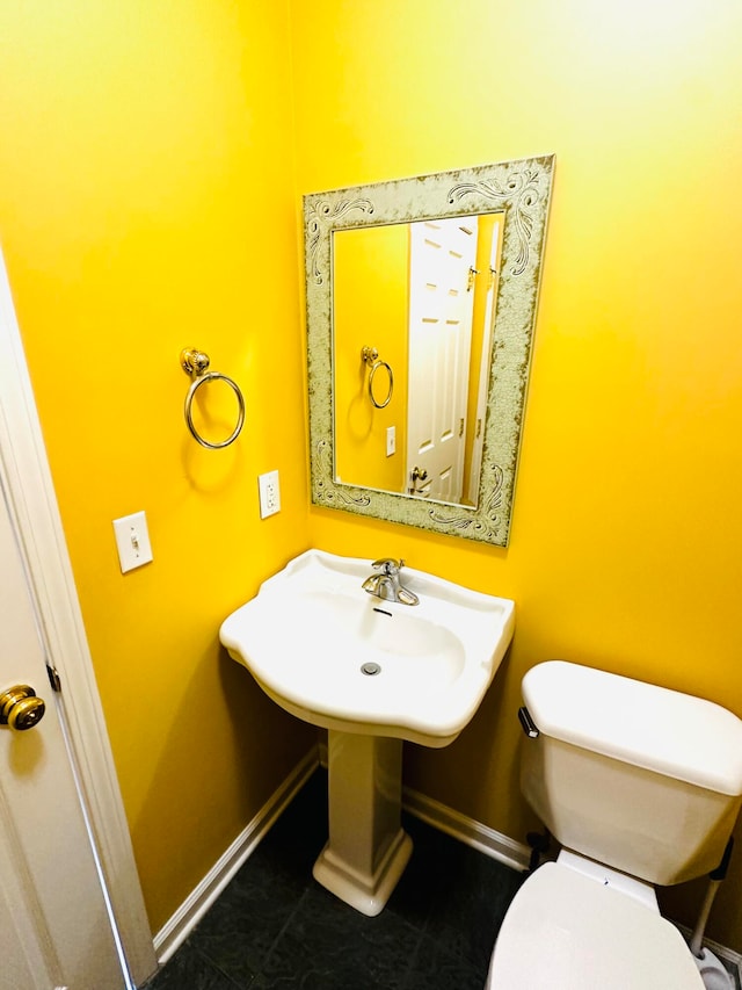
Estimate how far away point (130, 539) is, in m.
0.90
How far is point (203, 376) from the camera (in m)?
0.95
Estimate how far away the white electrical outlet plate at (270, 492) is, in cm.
124.1
